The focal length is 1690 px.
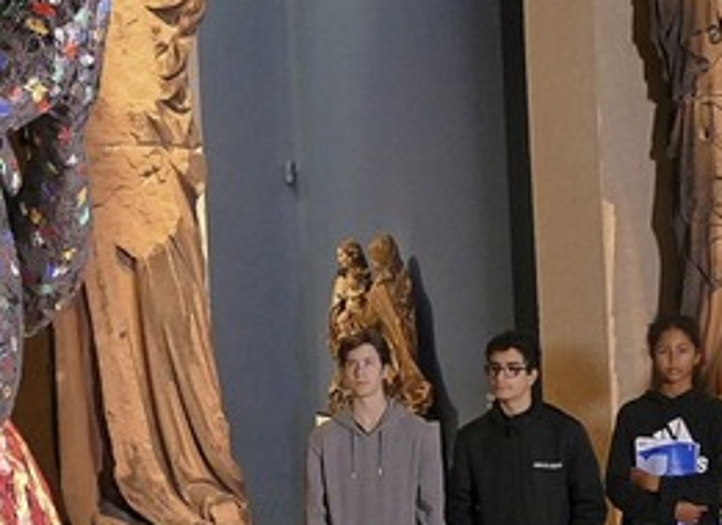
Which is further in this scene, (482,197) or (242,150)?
(242,150)

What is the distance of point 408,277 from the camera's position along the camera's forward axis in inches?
380

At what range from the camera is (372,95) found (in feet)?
33.5

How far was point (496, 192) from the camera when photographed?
351 inches

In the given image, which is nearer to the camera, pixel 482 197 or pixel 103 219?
pixel 103 219

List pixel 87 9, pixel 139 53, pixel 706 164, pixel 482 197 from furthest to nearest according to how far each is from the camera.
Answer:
pixel 482 197 > pixel 706 164 > pixel 139 53 > pixel 87 9

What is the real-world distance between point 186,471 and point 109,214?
0.85m

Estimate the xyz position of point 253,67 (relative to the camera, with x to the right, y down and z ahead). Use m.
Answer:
(-0.71, -1.30, 11.36)

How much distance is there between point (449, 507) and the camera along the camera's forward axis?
5593mm

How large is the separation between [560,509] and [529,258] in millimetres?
3308

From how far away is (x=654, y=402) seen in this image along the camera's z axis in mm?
5815

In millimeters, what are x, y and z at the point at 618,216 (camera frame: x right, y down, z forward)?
(1106, -197, 7215)

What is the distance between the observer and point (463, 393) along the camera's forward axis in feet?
30.3

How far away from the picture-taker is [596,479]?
545cm

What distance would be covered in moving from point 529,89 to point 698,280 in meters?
1.36

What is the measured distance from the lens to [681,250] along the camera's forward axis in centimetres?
710

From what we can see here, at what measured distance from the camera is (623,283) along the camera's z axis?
7216 millimetres

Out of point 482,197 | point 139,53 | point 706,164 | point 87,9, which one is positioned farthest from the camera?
point 482,197

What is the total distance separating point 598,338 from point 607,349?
2.8 inches

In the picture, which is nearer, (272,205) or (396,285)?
(396,285)

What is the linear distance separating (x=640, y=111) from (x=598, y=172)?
0.34 m

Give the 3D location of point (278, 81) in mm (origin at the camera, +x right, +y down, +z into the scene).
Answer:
(-552, -1214, 11437)

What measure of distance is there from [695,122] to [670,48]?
1.12ft
